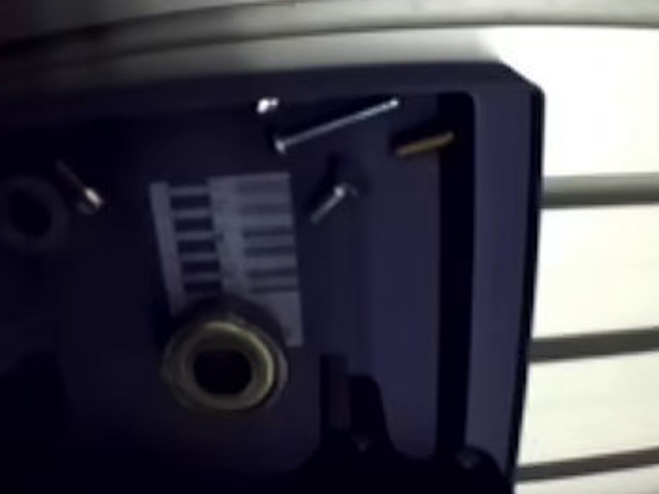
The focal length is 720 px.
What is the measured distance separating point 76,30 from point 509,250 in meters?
0.12

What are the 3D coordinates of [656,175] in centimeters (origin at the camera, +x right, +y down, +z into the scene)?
(9.4, -2.2, 19.2)

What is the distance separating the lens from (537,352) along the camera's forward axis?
21.2cm

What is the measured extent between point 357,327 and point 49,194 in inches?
3.53

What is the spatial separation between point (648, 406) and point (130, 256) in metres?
0.17

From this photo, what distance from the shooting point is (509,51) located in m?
0.17

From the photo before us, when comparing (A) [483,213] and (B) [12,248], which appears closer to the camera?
(A) [483,213]

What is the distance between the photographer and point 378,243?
0.611 feet

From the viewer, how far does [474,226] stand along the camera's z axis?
0.16 m

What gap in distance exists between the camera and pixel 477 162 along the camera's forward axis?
154 millimetres

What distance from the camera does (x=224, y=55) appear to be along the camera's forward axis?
17.4 cm

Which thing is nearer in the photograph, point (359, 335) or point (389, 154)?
point (389, 154)

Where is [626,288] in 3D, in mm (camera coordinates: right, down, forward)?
(88, 11, 200)

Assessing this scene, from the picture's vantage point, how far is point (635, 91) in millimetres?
176

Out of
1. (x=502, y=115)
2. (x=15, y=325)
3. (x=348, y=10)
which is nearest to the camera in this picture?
(x=502, y=115)

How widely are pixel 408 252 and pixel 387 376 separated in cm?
3.9

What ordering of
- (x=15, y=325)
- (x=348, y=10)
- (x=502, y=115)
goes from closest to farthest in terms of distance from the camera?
(x=502, y=115) < (x=348, y=10) < (x=15, y=325)

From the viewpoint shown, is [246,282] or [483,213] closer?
[483,213]

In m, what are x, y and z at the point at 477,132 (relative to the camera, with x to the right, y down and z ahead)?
(0.032, -0.025, 0.151)

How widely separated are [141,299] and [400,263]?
70 mm

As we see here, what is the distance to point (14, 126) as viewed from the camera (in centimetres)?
15.4

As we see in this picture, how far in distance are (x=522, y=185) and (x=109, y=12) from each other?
4.21 inches

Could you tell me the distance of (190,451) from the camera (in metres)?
0.21
